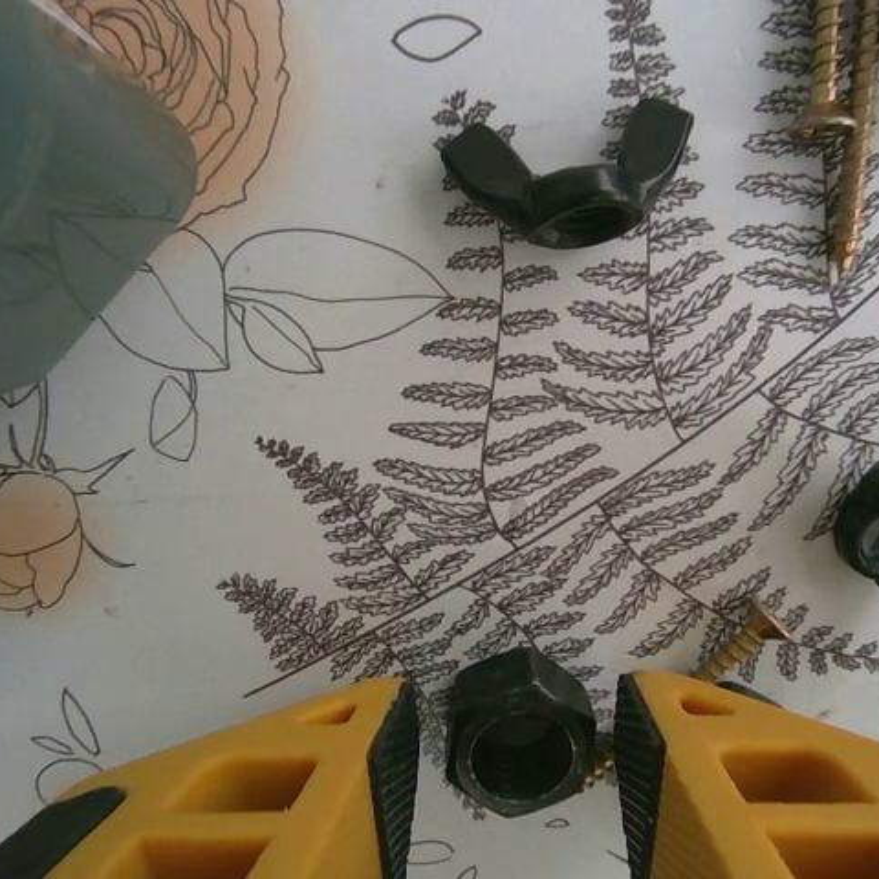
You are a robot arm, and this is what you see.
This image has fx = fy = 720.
If this shot were displayed mirrored, like a selfie preview, is the black hex nut at (524, 722) on the right or left of the brass screw at (826, 118)?
(1) left
(2) right
=> (2)
If the right half of the photo were blacked out, could you still see the brass screw at (826, 118)?
(1) yes
(2) no
=> (2)
